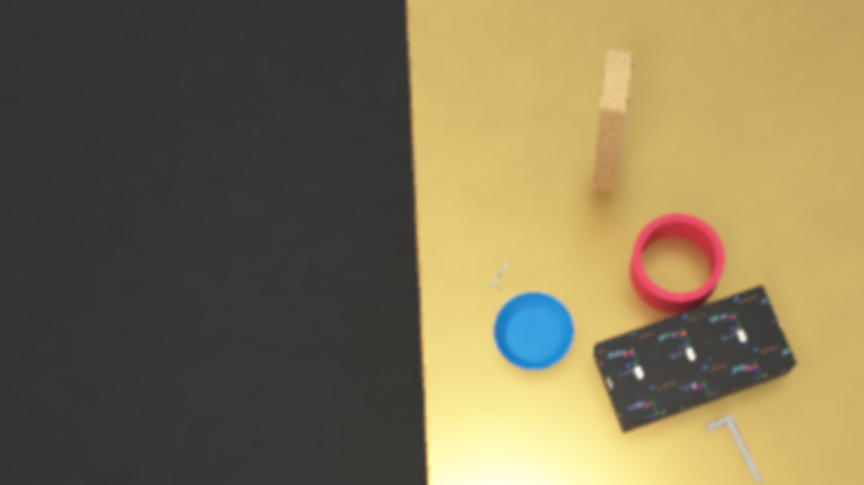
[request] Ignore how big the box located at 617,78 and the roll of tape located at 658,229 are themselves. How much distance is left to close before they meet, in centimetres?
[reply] 6.1
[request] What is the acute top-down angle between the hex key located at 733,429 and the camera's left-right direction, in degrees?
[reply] 68
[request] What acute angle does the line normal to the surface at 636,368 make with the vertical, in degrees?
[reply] 0
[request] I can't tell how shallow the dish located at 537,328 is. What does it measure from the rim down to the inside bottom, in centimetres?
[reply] 1.4
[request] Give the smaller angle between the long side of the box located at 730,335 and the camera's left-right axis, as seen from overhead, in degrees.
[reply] 18
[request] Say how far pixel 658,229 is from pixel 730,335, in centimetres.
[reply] 13.4
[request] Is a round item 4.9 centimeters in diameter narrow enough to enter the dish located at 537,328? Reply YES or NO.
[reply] YES
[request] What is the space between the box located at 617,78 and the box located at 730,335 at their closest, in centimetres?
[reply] 16.0
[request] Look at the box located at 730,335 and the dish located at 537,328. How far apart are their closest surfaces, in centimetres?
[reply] 2.3
